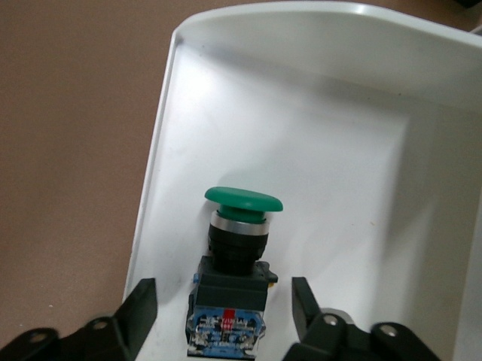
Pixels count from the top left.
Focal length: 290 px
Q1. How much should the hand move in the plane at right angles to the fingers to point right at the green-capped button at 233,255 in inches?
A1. Right 0.2 in / up 1.1 in

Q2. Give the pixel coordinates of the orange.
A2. No orange in view

